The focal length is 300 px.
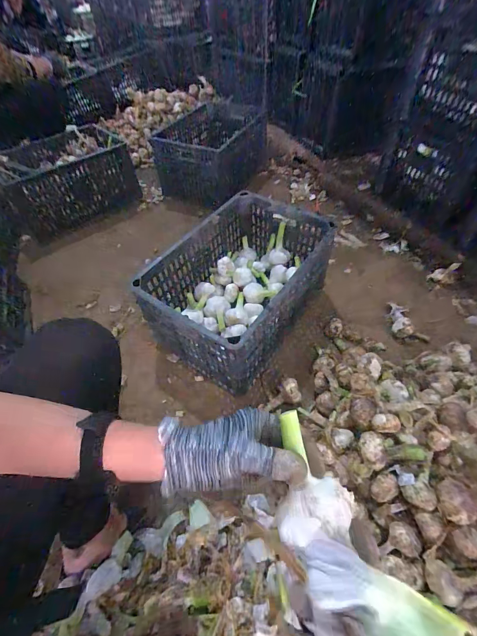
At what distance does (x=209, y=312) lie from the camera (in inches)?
31.60

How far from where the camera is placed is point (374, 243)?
3.324 ft

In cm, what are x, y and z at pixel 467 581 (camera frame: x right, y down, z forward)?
(32.0, 36.8, 42.1)

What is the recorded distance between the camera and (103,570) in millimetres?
462

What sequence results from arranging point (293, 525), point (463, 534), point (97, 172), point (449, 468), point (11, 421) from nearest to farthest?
point (293, 525) < point (11, 421) < point (463, 534) < point (449, 468) < point (97, 172)

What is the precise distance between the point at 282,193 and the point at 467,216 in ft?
2.342

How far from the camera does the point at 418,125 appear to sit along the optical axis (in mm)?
766

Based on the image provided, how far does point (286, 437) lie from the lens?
0.895ft

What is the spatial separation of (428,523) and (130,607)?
0.480 meters

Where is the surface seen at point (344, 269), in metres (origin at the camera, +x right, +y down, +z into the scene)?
(0.340, -0.156, 0.966)

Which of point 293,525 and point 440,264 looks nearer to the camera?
point 293,525

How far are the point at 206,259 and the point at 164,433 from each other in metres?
0.645

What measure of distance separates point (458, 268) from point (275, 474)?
87.5 cm

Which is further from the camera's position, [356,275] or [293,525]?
[356,275]

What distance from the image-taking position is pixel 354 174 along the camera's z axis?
3.466ft

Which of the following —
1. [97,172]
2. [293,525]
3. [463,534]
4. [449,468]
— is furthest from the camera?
[97,172]

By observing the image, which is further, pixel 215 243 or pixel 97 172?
pixel 97 172

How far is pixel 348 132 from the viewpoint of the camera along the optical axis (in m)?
1.018

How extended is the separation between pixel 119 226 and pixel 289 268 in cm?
76.6

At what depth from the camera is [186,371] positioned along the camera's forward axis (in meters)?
0.779

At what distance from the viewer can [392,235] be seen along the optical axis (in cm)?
100.0

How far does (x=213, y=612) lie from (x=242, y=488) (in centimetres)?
18.4

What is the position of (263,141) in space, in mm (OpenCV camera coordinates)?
(102, -727, 1241)
